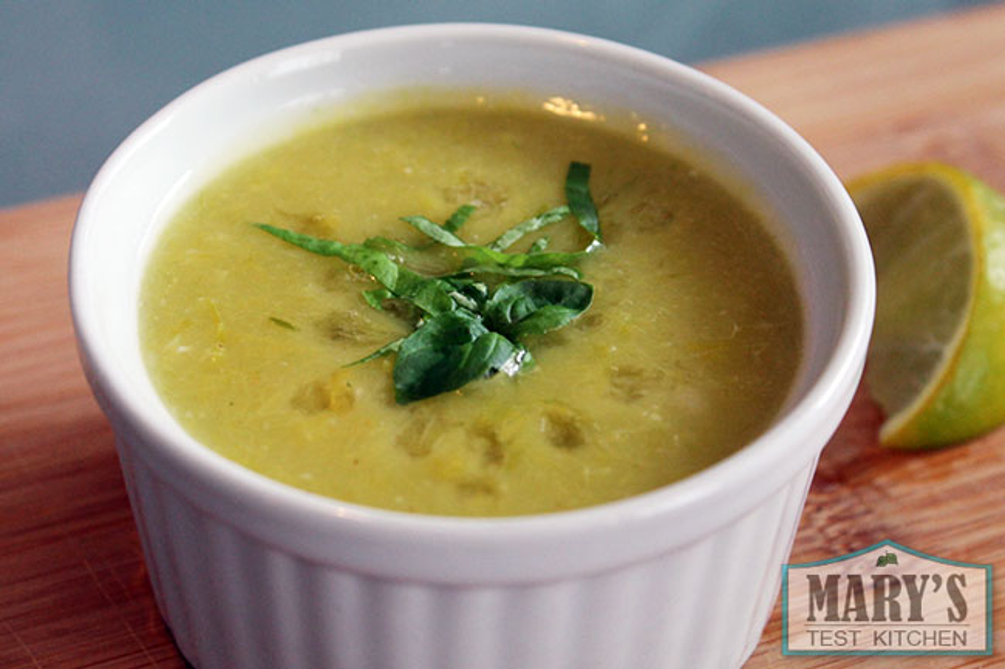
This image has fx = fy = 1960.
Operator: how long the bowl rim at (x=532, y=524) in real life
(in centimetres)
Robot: approx. 9.0 centimetres
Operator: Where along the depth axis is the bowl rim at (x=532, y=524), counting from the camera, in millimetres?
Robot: approx. 209 millimetres
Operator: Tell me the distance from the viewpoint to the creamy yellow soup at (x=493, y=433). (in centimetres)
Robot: approx. 23.2 centimetres
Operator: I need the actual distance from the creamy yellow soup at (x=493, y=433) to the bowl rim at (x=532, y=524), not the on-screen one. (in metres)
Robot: approx. 0.025 metres
